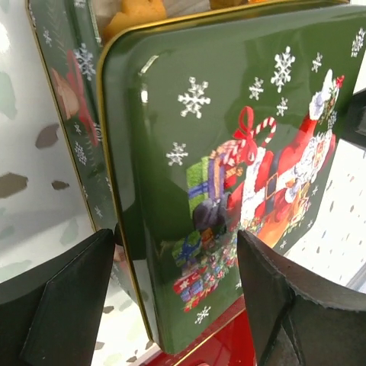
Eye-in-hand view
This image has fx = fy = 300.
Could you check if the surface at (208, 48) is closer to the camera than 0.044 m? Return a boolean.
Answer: False
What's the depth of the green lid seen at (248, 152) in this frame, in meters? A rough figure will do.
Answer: Roughly 0.13 m.
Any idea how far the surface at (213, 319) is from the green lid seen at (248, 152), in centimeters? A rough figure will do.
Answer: Roughly 10 cm.
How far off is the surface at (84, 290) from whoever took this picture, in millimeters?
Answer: Roughly 105 mm.
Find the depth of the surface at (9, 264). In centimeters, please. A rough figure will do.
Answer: Roughly 15 cm.
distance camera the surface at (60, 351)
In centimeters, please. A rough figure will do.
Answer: Roughly 9 cm.
